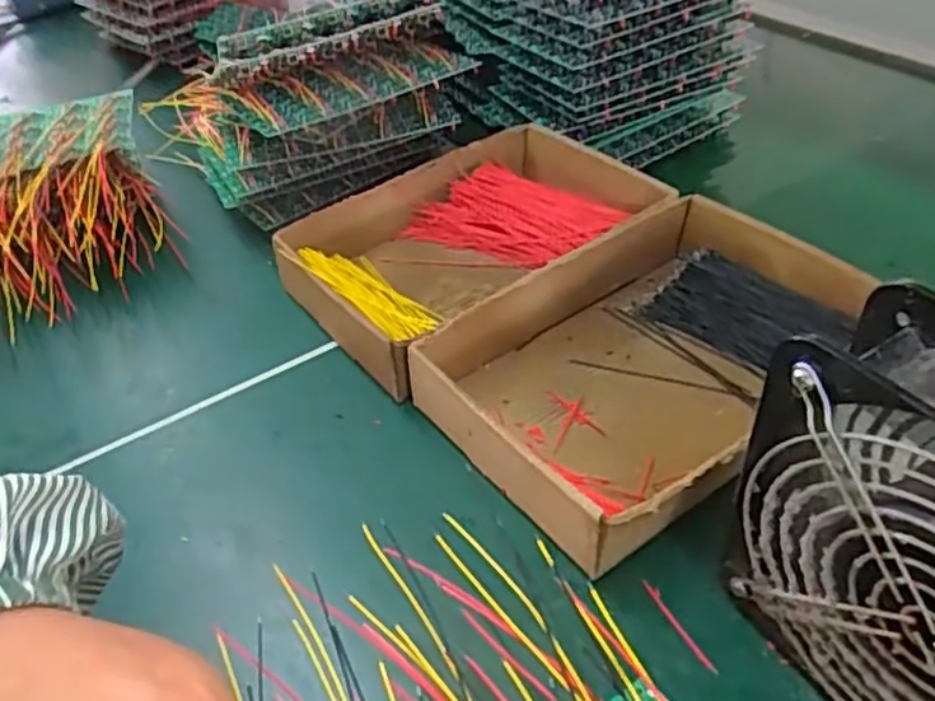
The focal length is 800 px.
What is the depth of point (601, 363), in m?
0.464
